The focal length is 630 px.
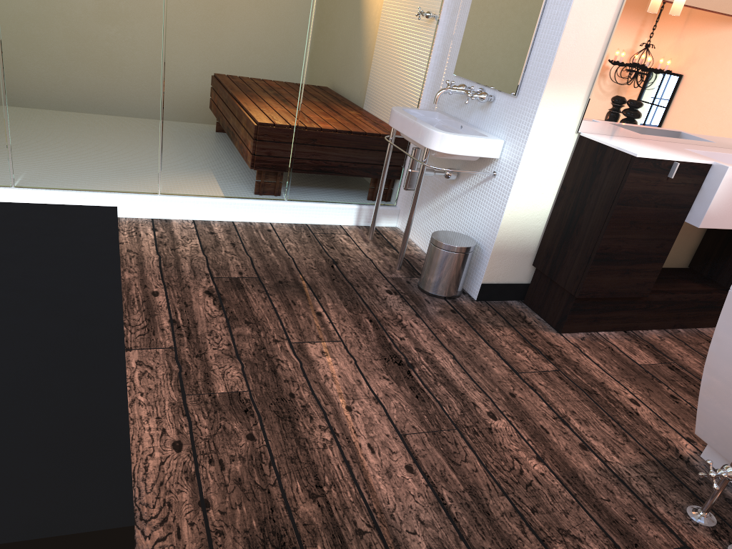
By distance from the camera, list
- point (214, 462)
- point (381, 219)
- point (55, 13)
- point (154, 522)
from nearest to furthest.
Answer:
point (154, 522) < point (214, 462) < point (55, 13) < point (381, 219)

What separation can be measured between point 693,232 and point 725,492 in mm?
1728

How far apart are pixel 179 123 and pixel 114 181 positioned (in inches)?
17.6

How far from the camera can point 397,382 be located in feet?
7.59

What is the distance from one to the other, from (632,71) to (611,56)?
0.46ft

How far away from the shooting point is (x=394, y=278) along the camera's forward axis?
3.18 meters

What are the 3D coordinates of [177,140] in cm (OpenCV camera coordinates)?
(-96, -82, 324)

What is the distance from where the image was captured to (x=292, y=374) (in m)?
2.25

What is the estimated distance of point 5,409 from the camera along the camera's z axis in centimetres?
67

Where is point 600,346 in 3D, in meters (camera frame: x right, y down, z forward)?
(1.06, 0.21, 2.86)

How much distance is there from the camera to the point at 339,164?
3.60 meters

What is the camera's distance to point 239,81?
320 cm

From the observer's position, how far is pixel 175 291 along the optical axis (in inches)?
105

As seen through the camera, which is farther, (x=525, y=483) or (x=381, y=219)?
(x=381, y=219)

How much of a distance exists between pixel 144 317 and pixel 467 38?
80.8 inches

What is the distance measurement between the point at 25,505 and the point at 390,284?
8.49 ft

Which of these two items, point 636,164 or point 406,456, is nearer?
point 406,456

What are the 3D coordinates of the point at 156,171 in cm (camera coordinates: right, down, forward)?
(-108, -67, 328)

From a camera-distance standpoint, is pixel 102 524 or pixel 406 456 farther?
pixel 406 456

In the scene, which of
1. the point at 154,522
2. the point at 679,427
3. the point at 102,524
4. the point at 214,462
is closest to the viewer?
the point at 102,524

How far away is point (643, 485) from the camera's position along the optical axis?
2.02 metres

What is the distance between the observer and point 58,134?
304cm

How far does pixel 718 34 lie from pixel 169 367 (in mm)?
2663
